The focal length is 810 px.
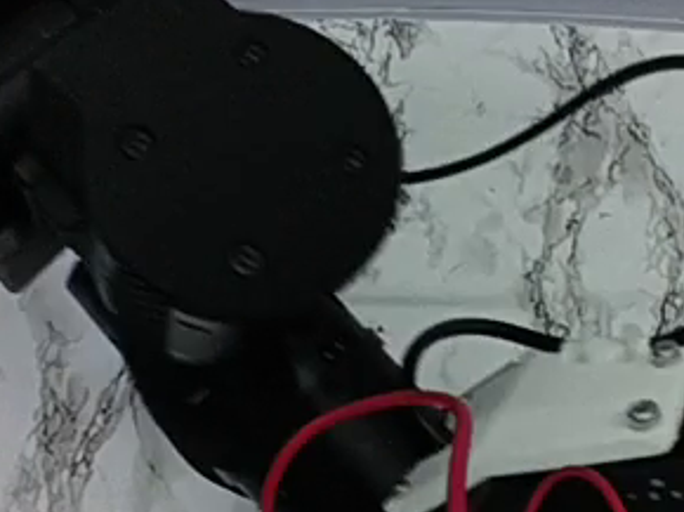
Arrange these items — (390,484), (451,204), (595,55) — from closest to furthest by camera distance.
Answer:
(390,484), (451,204), (595,55)

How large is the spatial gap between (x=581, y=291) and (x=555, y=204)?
0.196 ft

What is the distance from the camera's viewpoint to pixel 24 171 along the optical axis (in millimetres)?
191

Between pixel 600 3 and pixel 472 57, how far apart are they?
14.9 centimetres

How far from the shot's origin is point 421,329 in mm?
414

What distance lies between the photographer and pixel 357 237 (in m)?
0.140

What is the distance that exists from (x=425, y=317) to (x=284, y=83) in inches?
11.29

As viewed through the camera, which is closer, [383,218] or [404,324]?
[383,218]

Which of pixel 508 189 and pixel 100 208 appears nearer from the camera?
pixel 100 208

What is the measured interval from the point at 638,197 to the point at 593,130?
56mm

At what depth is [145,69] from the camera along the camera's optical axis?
136 mm

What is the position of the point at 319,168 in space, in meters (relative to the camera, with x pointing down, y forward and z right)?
(-0.015, 0.141, -0.004)

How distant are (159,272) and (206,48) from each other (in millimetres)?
41

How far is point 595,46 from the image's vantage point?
0.531m

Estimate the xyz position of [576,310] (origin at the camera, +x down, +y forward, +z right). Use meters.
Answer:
(0.029, 0.413, 0.122)

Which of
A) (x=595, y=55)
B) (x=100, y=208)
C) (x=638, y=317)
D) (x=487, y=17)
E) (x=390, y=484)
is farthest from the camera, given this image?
(x=487, y=17)

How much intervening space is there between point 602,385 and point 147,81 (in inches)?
4.18

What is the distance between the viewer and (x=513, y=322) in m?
0.410

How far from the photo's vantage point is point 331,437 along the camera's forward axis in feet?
0.636

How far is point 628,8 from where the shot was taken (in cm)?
59.9

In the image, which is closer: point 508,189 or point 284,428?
point 284,428

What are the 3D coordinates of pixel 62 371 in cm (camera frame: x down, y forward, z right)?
(6.0, 41.4, -14.9)

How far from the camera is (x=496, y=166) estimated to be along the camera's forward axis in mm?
472
